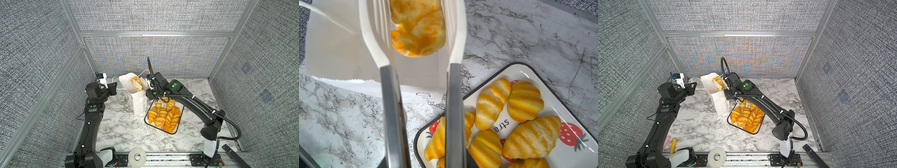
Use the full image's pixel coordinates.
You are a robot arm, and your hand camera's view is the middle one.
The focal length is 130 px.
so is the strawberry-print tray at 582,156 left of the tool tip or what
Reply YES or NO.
NO
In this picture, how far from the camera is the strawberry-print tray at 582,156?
roughly 294 mm
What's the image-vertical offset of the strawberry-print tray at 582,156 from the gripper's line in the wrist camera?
down by 196 mm
